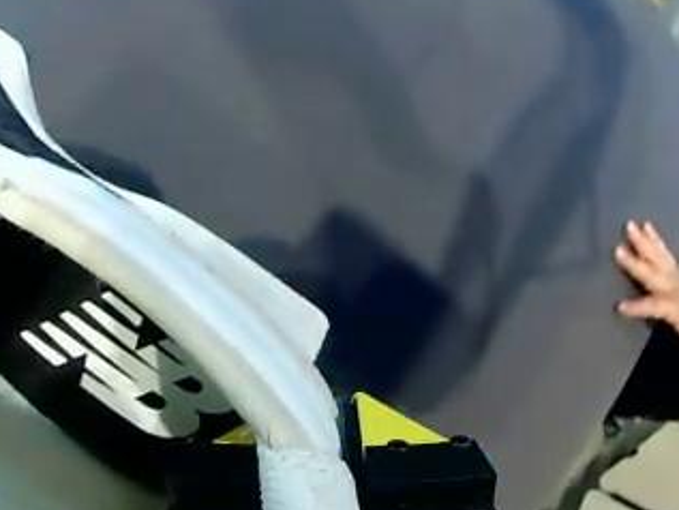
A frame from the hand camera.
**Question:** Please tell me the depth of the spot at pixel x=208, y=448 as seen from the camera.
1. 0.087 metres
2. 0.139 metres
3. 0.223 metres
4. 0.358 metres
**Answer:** 1.

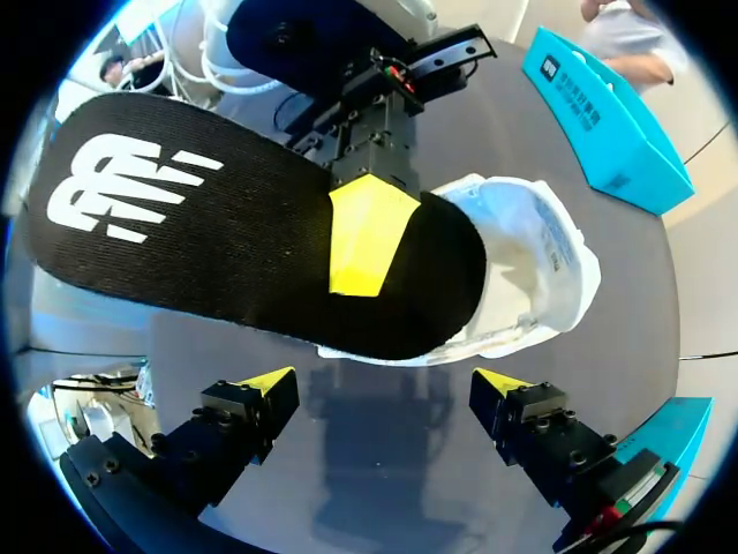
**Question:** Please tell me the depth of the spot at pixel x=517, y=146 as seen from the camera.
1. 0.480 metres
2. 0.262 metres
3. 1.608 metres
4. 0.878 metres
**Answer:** 2.

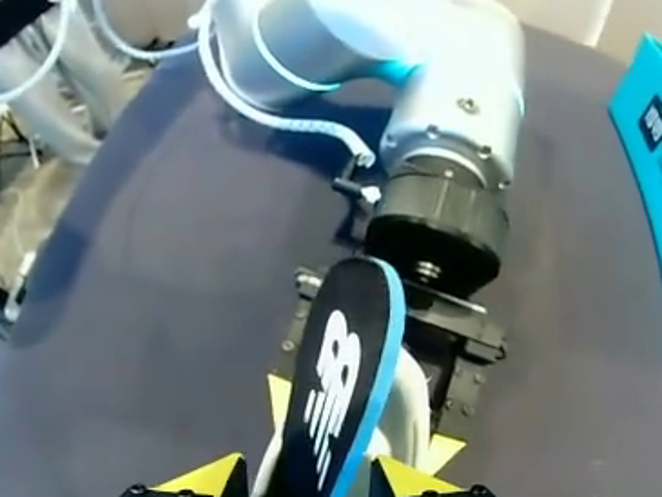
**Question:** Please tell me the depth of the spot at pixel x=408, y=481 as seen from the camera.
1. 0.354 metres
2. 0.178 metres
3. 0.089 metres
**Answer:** 3.

